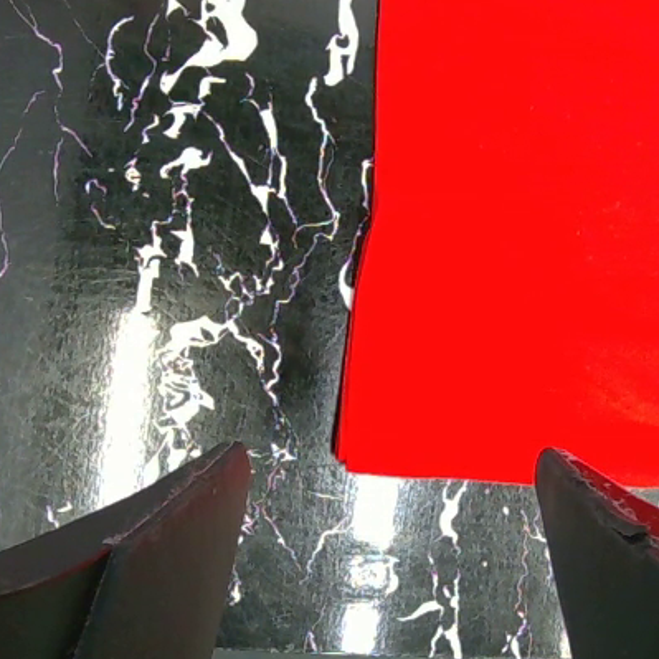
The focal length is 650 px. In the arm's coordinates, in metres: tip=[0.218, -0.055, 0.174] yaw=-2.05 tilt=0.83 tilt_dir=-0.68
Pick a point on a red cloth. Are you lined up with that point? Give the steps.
Red cloth: at (646, 258)
Where the gripper would land if lowered straight down: (320, 398)
Offset right in the image ≈ 0.169 m
Offset up in the image ≈ 0.073 m
Image right, in the arm's axes = (cos(yaw), sin(yaw)) = (cos(-2.05), sin(-2.05)) = (-0.461, -0.887)
Image up, in the arm's axes = (-sin(yaw), cos(yaw)) = (0.887, -0.461)
Move = offset right × image right + offset up × image up = 0.169 × (-0.461, -0.887) + 0.073 × (0.887, -0.461) = (-0.013, -0.184) m
New position = tip + move = (0.218, -0.055) + (-0.013, -0.184) = (0.205, -0.239) m
Distance to move = √((-0.013)² + (-0.184)²) = 0.184 m
Lined up (within 0.02 m)? 0.184 ≥ 0.02, so no
